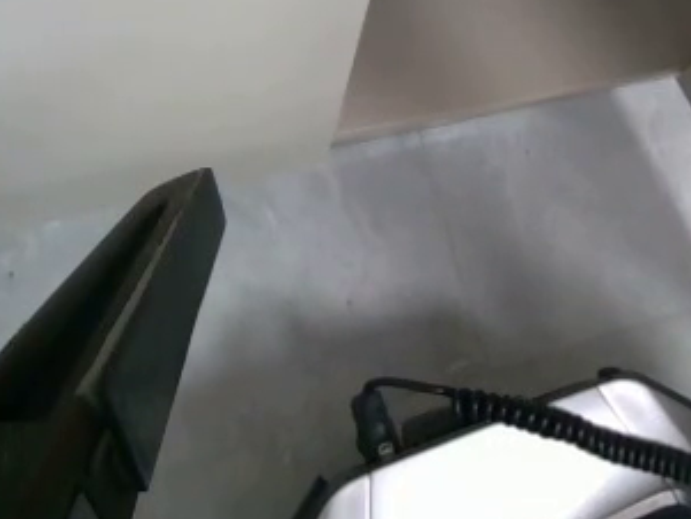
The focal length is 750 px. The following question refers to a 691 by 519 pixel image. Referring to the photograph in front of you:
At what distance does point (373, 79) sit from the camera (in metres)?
0.650

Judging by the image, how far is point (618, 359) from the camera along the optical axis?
791 millimetres

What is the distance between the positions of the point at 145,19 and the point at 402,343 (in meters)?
0.472

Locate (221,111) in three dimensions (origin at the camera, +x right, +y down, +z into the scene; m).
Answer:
(-0.081, -0.099, 0.512)

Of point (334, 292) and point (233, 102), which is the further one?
point (334, 292)

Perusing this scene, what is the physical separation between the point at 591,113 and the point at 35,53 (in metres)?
0.645

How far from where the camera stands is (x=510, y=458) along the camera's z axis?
514mm

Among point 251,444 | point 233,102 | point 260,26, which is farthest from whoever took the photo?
point 251,444

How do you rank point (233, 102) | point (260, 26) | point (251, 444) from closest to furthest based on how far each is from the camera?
1. point (260, 26)
2. point (233, 102)
3. point (251, 444)

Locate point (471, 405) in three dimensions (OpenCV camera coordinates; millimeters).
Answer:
(89, 102, 523)

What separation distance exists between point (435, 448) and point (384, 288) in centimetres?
28.5

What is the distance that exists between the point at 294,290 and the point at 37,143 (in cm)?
32.9

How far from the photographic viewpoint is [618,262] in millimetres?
813

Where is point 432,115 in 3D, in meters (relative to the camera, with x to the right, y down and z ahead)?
(0.078, -0.127, 0.655)

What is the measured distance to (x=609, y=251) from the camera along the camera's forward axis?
2.674 ft

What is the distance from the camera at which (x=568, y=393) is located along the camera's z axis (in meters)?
0.540

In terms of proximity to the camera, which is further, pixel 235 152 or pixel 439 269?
pixel 439 269

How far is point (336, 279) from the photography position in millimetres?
775

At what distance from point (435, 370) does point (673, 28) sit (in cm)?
41.8

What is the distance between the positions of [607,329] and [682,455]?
282mm

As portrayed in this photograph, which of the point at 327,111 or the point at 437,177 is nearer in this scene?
the point at 327,111

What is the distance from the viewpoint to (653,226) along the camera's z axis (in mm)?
825

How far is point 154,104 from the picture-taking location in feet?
1.554
